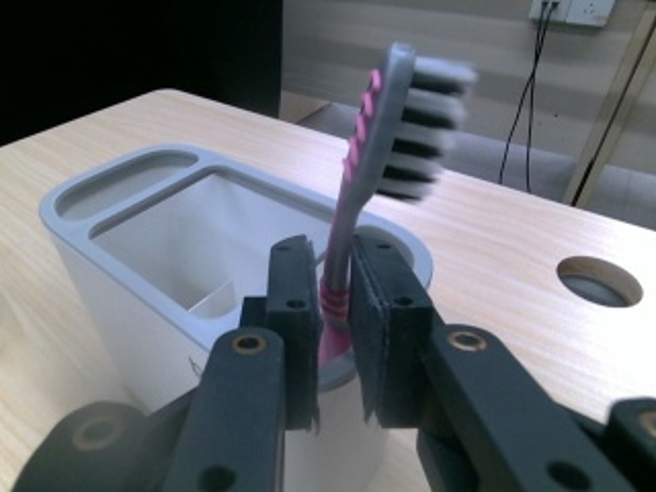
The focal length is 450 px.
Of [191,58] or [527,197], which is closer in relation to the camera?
[527,197]

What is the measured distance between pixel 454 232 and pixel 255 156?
0.688 ft

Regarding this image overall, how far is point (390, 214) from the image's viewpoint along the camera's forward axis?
0.368 meters

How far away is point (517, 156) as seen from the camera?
153.6cm

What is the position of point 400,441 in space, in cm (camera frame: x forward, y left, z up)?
(21.5, -3.4, -9.4)

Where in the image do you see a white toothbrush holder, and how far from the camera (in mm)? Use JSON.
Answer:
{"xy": [165, 240], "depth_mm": 204}

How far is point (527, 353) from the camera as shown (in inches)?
10.31

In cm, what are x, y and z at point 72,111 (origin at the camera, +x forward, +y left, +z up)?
(101.4, 61.2, 32.3)

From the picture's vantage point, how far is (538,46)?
126.0 cm

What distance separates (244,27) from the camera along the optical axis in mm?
1340

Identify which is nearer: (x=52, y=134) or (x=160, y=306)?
(x=160, y=306)

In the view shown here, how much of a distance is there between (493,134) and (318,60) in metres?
0.687

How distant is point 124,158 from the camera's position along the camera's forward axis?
7.87 inches

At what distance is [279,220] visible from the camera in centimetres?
19.3

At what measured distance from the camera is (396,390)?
3.11 inches

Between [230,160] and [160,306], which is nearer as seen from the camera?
[160,306]

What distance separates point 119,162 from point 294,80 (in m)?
1.707

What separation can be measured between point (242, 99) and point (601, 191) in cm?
132.1
